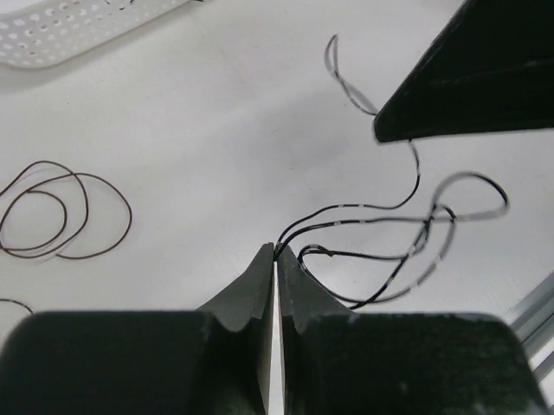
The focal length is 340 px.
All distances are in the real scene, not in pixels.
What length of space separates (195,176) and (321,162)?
0.124 metres

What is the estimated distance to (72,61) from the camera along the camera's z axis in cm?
33.3

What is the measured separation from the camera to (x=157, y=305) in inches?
10.88

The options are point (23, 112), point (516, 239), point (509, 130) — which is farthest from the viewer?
point (516, 239)

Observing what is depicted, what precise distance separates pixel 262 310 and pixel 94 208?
266mm

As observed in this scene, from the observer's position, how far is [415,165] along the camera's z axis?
35.6 centimetres

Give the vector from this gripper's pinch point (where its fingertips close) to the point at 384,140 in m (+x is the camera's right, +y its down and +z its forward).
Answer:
(0.057, -0.055, 0.027)

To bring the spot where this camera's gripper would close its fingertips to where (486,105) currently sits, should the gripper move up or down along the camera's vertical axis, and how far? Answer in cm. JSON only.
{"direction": "up", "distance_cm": 6.4}

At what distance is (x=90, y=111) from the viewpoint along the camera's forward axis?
1.056 ft

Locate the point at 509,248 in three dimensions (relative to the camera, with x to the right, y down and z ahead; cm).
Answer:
(23.5, 3.6, 34.3)

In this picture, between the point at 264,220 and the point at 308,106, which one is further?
the point at 308,106

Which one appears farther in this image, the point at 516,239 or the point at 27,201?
the point at 516,239

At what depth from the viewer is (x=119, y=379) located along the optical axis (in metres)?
0.030

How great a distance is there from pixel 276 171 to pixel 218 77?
122 millimetres

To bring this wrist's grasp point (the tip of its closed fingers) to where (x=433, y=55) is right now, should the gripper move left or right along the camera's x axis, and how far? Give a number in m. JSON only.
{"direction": "right", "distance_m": 0.069}

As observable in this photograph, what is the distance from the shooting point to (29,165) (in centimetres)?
28.5

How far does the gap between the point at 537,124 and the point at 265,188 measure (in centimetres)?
22.1

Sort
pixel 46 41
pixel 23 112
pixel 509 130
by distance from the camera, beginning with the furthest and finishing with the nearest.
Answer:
pixel 23 112, pixel 46 41, pixel 509 130

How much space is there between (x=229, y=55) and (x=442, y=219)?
282mm

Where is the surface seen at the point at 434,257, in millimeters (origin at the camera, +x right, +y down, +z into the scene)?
(150, 43, 327)

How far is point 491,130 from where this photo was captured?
147mm

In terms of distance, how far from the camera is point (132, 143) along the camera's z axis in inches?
12.49

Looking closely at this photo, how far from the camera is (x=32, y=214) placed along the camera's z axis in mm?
284

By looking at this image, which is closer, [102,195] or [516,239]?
[102,195]

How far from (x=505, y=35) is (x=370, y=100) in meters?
0.249

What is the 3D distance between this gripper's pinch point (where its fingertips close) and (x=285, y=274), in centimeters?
4.3

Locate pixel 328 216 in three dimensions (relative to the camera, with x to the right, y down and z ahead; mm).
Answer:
(47, 3, 323)
